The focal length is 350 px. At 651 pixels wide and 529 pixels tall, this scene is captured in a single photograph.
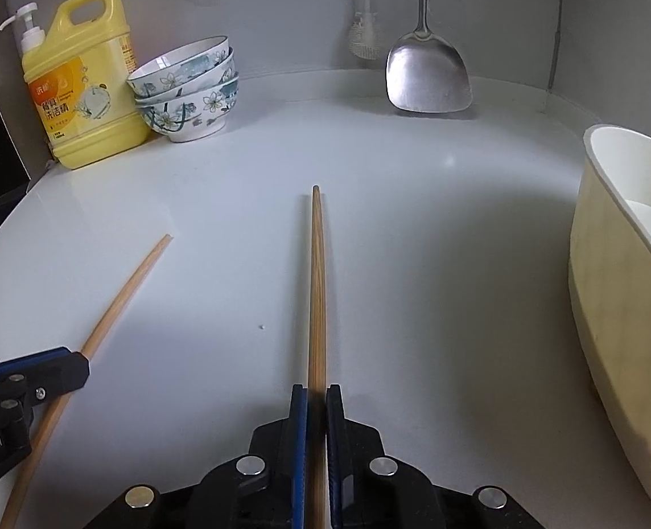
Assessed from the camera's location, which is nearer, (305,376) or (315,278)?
(305,376)

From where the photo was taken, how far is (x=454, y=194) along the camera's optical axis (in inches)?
9.49

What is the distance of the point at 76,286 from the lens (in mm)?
195

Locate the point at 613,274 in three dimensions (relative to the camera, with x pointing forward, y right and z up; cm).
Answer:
(10.0, 10.9, 0.1)

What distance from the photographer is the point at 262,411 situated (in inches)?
5.14

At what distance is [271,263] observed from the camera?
19.5 cm

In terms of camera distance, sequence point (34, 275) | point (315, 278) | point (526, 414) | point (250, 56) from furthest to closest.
point (250, 56)
point (34, 275)
point (315, 278)
point (526, 414)

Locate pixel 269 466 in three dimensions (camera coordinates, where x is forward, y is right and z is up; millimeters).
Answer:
(71, -13, -47)

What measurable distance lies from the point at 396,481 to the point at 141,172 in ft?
1.15

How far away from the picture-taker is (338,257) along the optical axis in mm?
195

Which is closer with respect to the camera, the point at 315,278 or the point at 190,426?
the point at 190,426

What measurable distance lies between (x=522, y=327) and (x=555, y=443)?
0.06m

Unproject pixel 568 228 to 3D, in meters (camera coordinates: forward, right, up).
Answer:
(0.213, 0.179, 0.033)

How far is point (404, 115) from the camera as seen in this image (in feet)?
1.20

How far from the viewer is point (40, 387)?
0.350ft

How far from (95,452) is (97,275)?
127 millimetres

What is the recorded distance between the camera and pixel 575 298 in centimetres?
14.2

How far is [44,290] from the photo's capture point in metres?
0.20

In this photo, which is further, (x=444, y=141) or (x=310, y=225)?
(x=444, y=141)

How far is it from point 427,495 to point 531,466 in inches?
3.12

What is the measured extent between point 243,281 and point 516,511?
164 mm

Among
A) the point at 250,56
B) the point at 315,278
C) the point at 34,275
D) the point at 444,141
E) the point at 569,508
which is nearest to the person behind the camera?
the point at 569,508

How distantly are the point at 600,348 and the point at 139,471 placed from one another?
19.9 centimetres
